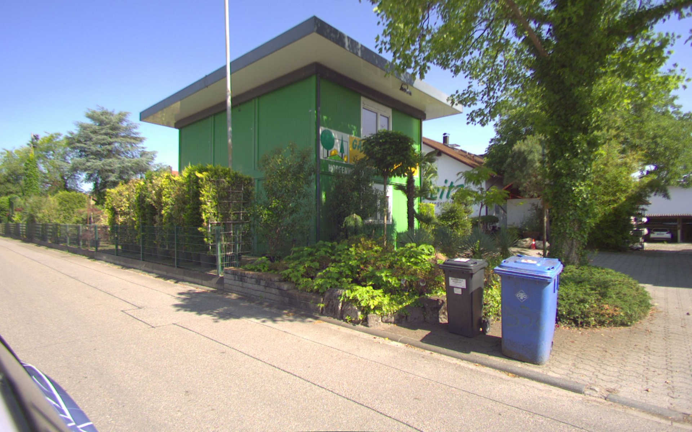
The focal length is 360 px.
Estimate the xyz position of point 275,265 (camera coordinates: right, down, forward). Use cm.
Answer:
(-132, 100, 730)

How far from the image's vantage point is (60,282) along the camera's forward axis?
890 cm

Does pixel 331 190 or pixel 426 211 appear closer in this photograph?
pixel 331 190

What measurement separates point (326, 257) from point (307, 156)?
8.84ft

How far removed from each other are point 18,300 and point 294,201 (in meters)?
5.73

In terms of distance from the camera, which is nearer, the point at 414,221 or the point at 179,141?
the point at 414,221

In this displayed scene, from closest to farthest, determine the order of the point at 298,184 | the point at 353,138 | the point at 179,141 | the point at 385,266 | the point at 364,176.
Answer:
1. the point at 385,266
2. the point at 298,184
3. the point at 364,176
4. the point at 353,138
5. the point at 179,141

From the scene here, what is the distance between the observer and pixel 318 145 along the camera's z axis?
33.6ft

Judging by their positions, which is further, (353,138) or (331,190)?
(353,138)

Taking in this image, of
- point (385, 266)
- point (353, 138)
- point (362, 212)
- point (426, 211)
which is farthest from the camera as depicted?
point (426, 211)

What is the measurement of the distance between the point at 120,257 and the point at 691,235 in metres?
52.0

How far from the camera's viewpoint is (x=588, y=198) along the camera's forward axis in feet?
20.9

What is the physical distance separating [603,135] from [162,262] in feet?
35.4

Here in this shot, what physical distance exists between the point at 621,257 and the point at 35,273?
20.3 metres

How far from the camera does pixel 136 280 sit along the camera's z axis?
30.8 ft

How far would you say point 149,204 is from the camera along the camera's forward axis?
36.0ft

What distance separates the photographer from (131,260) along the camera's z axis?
459 inches

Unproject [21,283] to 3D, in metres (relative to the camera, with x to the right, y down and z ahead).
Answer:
(-7.67, 1.61, 8.63)

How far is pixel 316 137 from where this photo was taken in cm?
1031

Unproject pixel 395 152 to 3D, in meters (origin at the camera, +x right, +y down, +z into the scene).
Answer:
(1.61, -1.78, 10.48)

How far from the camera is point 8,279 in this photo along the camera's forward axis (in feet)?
30.3

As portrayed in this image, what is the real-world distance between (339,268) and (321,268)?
1.49 ft

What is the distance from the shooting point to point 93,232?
14.6 metres
